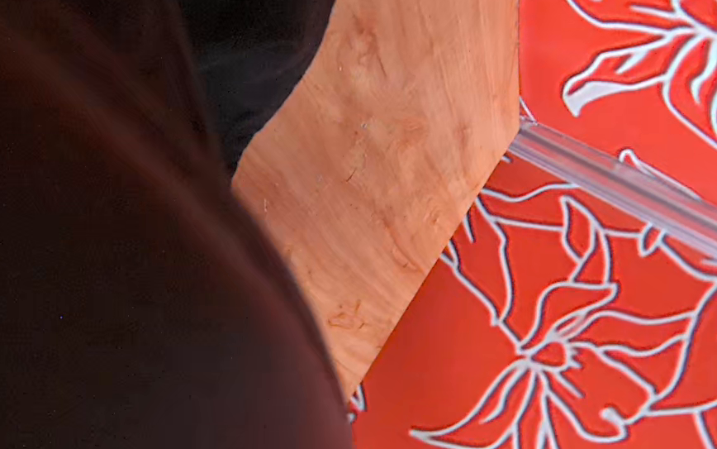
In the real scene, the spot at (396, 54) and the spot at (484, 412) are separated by 44.7 cm, point to point.
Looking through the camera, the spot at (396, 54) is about 34.5 cm away.
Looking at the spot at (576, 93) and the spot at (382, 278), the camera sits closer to the spot at (382, 278).
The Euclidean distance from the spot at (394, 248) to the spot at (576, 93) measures 26.2 cm.
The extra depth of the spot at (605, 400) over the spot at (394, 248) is 11.9 cm.
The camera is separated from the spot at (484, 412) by 65.0 cm.
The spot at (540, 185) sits 71.8 cm from the camera.
